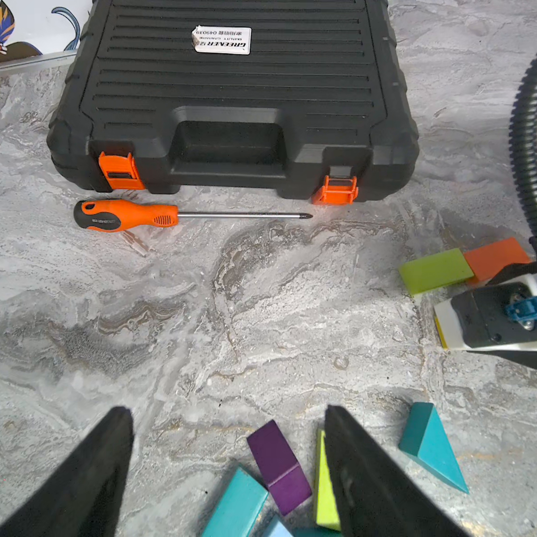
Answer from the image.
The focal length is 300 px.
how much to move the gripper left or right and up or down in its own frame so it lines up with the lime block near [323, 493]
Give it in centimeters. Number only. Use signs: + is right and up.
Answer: [+7.6, -18.0]
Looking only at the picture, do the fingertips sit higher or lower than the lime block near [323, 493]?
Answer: higher
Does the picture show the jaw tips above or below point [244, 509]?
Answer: above
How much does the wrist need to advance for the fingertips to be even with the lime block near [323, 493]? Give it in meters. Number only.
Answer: 0.071
